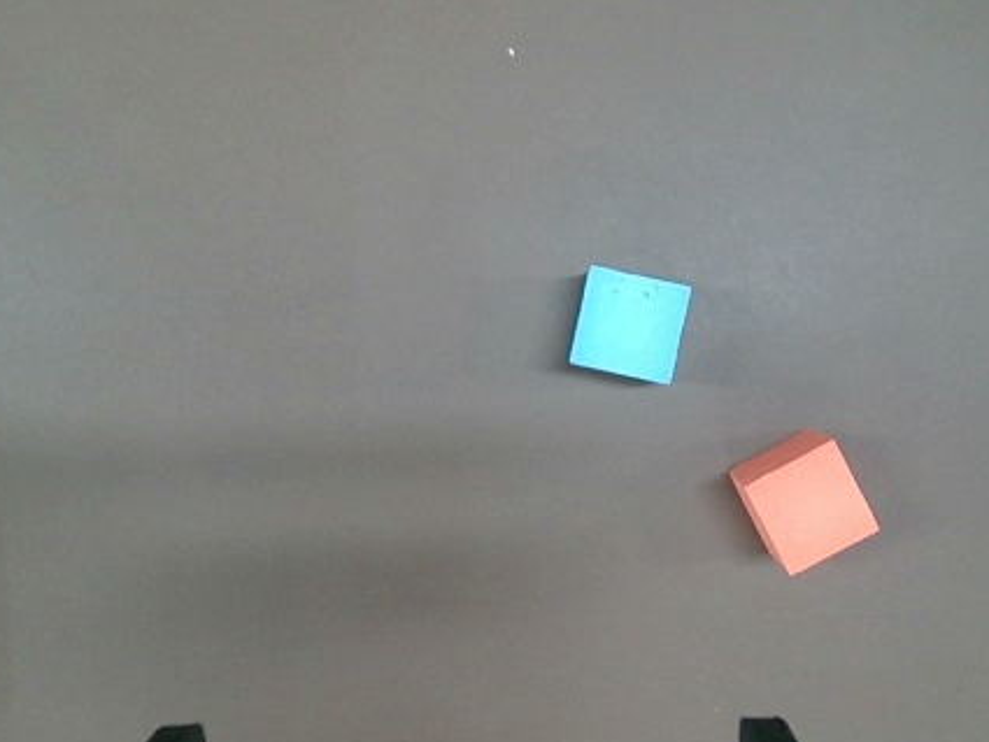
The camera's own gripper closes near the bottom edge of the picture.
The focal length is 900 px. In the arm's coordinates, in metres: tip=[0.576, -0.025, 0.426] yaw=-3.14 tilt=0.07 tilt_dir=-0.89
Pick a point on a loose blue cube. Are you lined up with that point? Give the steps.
Loose blue cube: at (629, 326)
Where the gripper would land: (539, 456)
Offset right in the image ≈ 0.055 m
Offset up in the image ≈ 0.083 m
Image right, in the arm's axes = (cos(yaw), sin(yaw)) = (cos(-3.14), sin(-3.14)) = (-1.000, -0.002)
Image up, in the arm's axes = (-sin(yaw), cos(yaw)) = (0.002, -1.000)
Move = offset right × image right + offset up × image up = 0.055 × (-1.000, -0.002) + 0.083 × (0.002, -1.000) = (-0.055, -0.083) m
New position = tip + move = (0.576, -0.025) + (-0.055, -0.083) = (0.521, -0.108) m
Distance to move = √((-0.055)² + (-0.083)²) = 0.100 m
Lined up (within 0.02 m)? 0.100 ≥ 0.02, so no
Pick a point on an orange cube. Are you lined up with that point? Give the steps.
Orange cube: at (803, 503)
Where the gripper would land: (539, 456)
Offset right in the image ≈ 0.159 m
Offset up in the image ≈ -0.022 m
Image right, in the arm's axes = (cos(yaw), sin(yaw)) = (cos(-3.14), sin(-3.14)) = (-1.000, -0.002)
Image up, in the arm's axes = (-sin(yaw), cos(yaw)) = (0.002, -1.000)
Move = offset right × image right + offset up × image up = 0.159 × (-1.000, -0.002) + (-0.022) × (0.002, -1.000) = (-0.159, 0.022) m
New position = tip + move = (0.576, -0.025) + (-0.159, 0.022) = (0.417, -0.003) m
Distance to move = √((-0.159)² + 0.022²) = 0.161 m
Lined up (within 0.02 m)? 0.161 ≥ 0.02, so no
